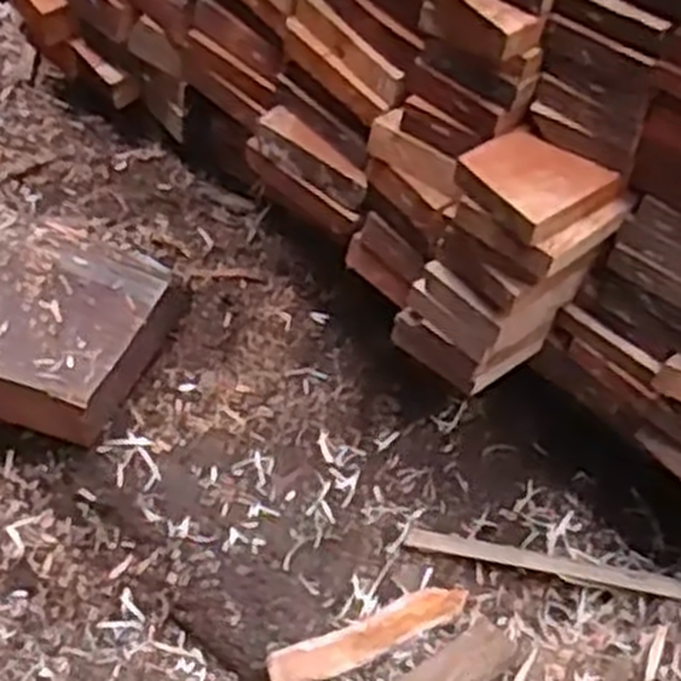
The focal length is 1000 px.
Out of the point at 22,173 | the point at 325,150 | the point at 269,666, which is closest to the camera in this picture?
the point at 269,666

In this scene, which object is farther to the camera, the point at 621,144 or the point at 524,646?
the point at 524,646

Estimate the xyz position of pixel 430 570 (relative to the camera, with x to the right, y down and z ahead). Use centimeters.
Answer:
(11.4, 29.0, 124.9)

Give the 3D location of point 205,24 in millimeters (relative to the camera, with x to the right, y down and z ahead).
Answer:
(-189, -439, 1425)

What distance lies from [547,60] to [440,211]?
0.624 feet

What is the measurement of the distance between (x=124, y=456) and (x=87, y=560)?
0.472 ft

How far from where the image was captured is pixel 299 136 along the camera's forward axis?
1318 millimetres

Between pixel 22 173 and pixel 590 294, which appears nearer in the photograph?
pixel 590 294

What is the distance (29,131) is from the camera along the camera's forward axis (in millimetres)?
1683

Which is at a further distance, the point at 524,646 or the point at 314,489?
the point at 314,489

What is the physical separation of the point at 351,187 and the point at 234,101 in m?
0.28

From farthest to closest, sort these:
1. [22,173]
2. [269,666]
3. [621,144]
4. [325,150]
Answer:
[22,173]
[325,150]
[269,666]
[621,144]

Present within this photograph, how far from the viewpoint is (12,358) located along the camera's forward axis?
1.29 meters

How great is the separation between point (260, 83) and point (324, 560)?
642 mm

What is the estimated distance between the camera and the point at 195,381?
142.2 centimetres

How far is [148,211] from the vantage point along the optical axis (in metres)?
1.58

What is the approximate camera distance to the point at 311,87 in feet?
4.25

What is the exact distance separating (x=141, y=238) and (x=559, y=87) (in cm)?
73.9

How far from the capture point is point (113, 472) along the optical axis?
1314 millimetres

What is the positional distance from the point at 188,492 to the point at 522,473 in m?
0.45

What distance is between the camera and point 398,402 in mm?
1408

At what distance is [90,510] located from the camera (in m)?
1.30

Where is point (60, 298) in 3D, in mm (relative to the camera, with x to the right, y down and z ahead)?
(-378, -56, 1352)
